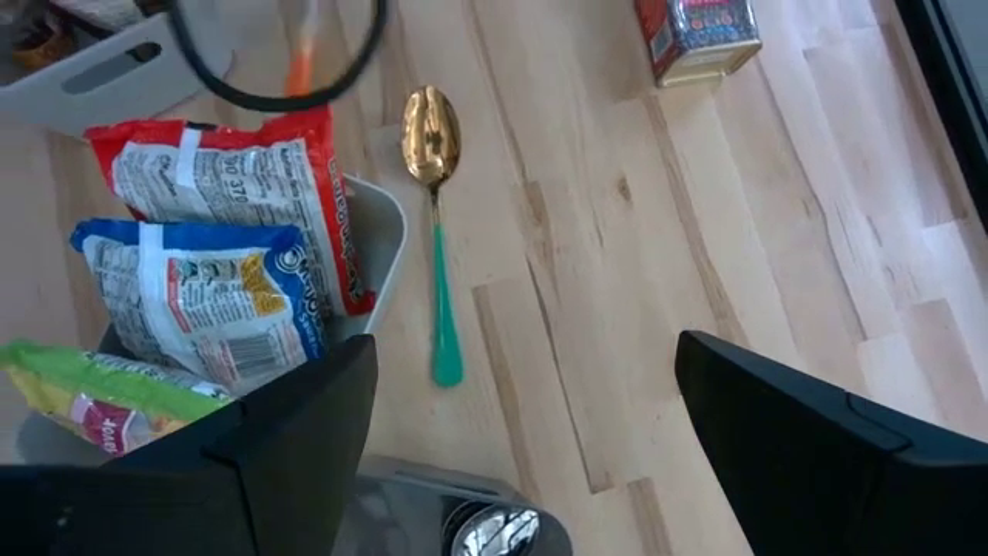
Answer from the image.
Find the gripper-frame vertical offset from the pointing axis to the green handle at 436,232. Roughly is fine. It's 4 cm down in the gripper's frame.
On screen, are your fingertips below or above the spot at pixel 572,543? In the photo, the fingertips are above the spot at pixel 572,543.
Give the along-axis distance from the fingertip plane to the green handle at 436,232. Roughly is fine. 24 cm in the pointing direction.
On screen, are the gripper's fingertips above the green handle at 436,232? No.
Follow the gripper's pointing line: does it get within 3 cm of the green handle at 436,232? no
